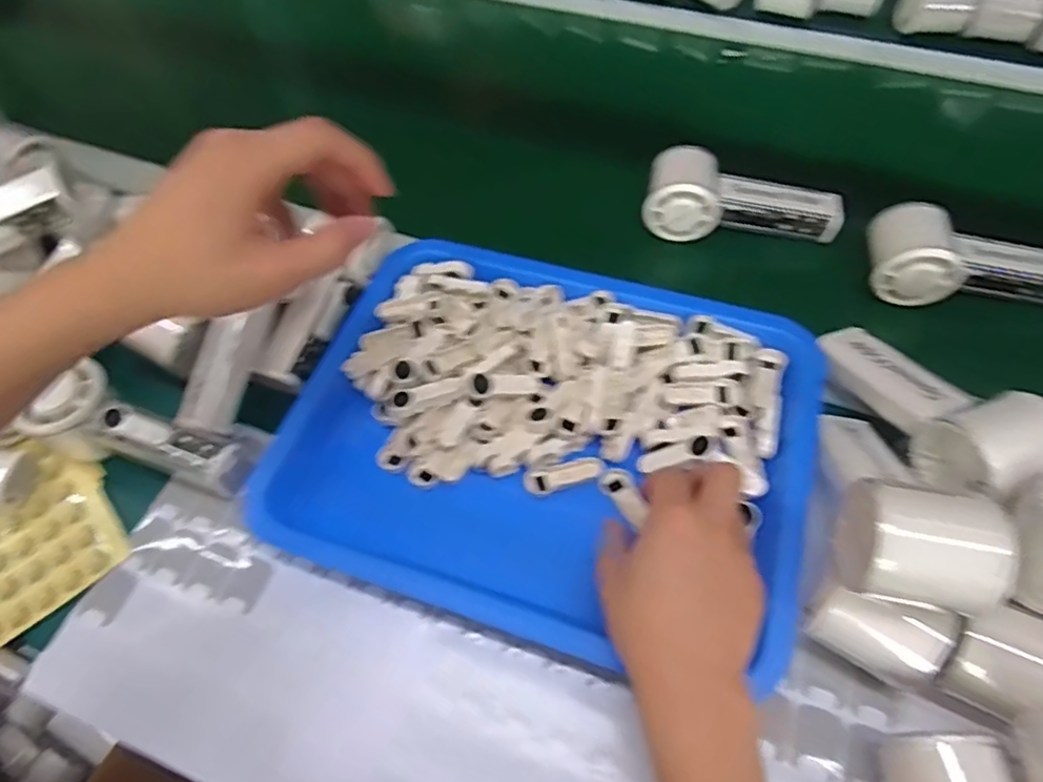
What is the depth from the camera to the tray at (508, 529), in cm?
43.1
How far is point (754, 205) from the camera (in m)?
0.502
